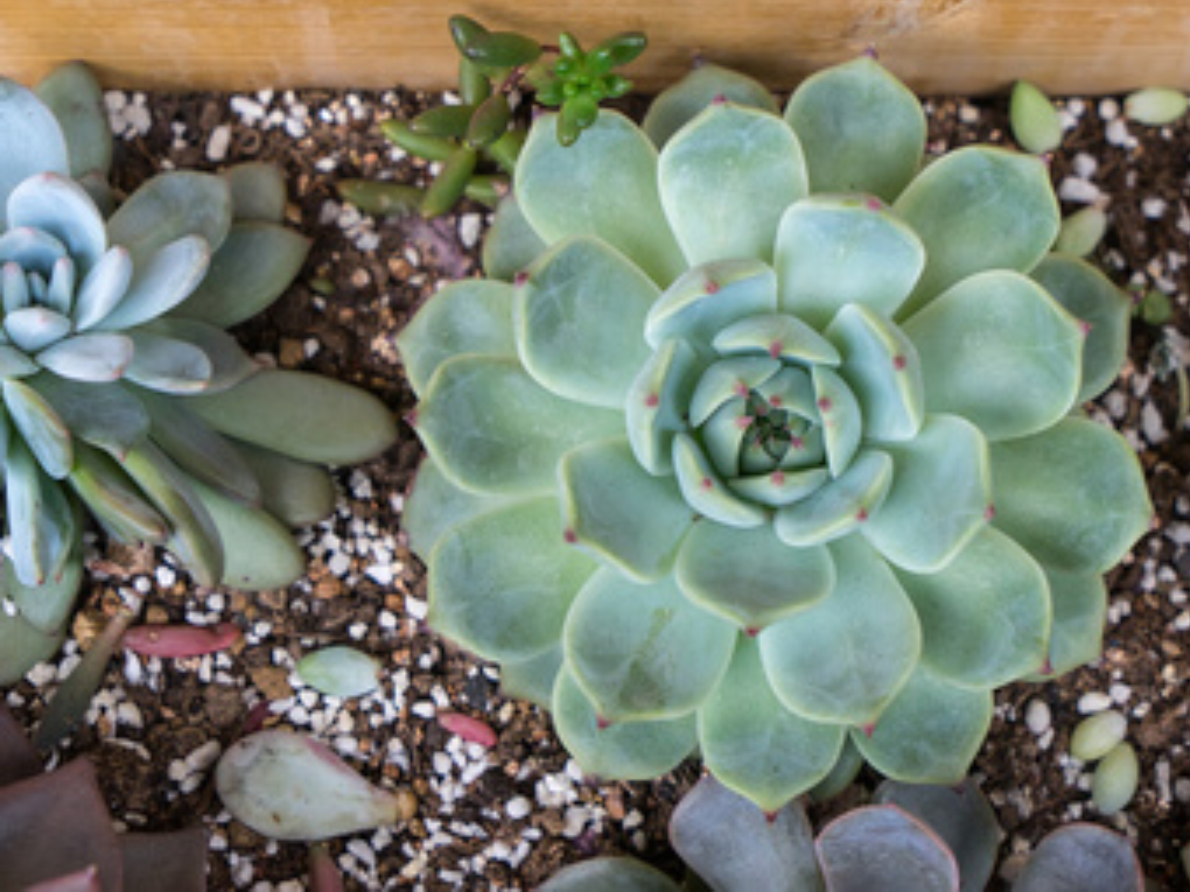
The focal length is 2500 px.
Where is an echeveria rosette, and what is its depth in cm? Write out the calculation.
Pixel: (771, 439)
Opposite edges: (421, 432), (1121, 439)
Size in pixels = sqrt((1121 - 421)^2 + (439 - 432)^2) = 700 px
Physical size: about 10.1 cm
Depth = focal length * physical size / size in pixels = 2500 * 10.1 / 700 = 36.1 cm
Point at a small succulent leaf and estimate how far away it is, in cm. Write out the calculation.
Pixel: (302, 418)
Opposite edges: (190, 400), (397, 432)
Size in pixels = sqrt((397 - 190)^2 + (432 - 400)^2) = 209 px
Physical size: about 3.3 cm
Depth = focal length * physical size / size in pixels = 2500 * 3.3 / 209 = 39.5 cm
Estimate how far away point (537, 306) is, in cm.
35.1
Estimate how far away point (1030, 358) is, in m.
0.354
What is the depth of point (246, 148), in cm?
42.1
